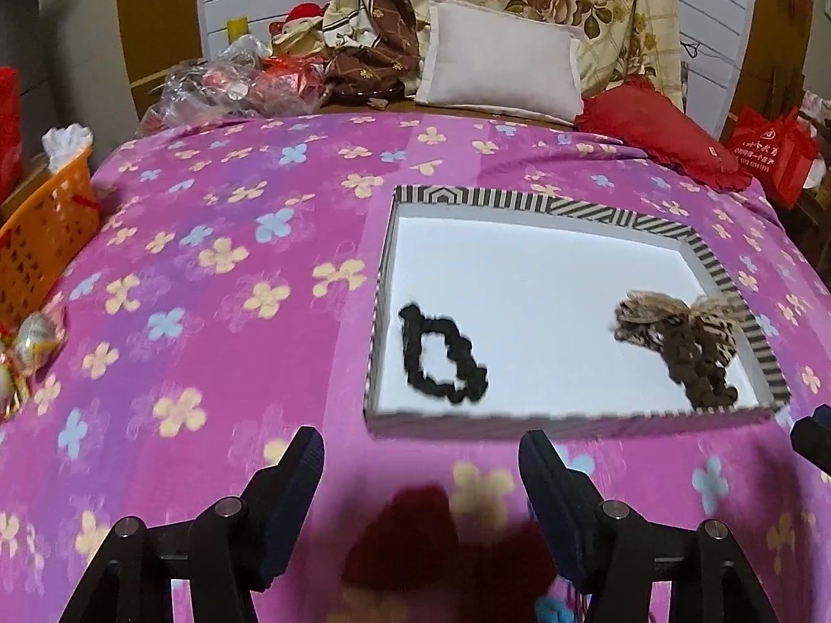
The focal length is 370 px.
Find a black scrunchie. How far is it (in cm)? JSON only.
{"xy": [416, 324], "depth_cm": 24.4}
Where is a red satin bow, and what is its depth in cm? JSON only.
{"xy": [409, 549], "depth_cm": 16.9}
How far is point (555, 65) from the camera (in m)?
0.681
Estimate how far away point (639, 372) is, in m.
0.241
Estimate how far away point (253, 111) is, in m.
0.624
